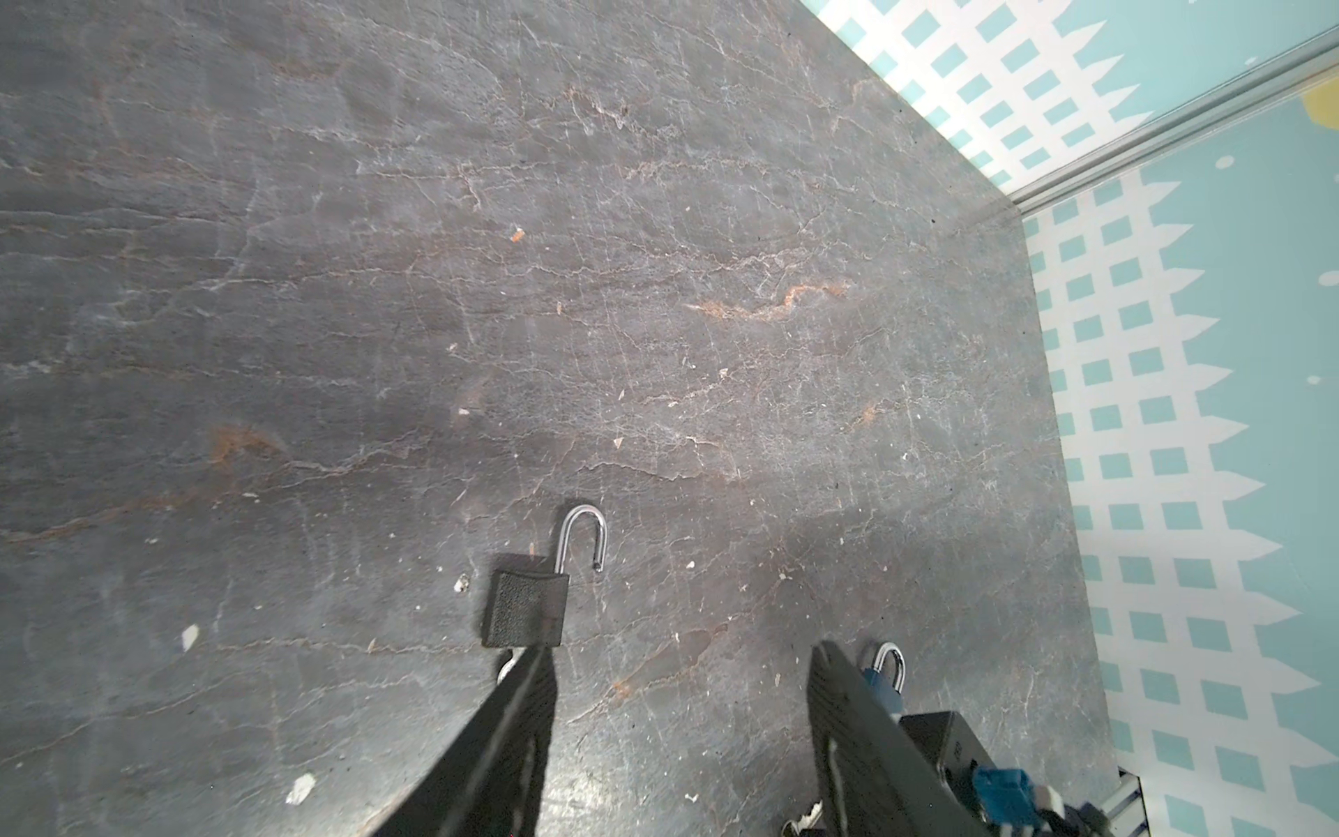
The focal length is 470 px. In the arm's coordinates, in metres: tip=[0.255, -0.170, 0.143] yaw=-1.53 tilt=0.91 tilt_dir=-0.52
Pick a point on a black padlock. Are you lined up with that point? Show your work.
Black padlock: at (525, 609)
Going straight down, the gripper lands at: (502, 608)
Error right in the image ≈ 0.009 m
Error up in the image ≈ 0.000 m
Image right, in the arm's axes = (cos(yaw), sin(yaw)) = (cos(-1.53), sin(-1.53)) = (0.041, -0.999)
Image up, in the arm's axes = (-sin(yaw), cos(yaw)) = (0.999, 0.041)
Move = error right * image right + error up * image up = 0.009 * (0.041, -0.999) + 0.000 * (0.999, 0.041) = (0.000, -0.009) m
New position = tip + move = (0.255, -0.170) + (0.000, -0.009) = (0.255, -0.179) m
Distance to move = sqrt(0.000^2 + (-0.009)^2) = 0.009 m
Lined up (within 0.02 m)? 0.009 < 0.02, so yes
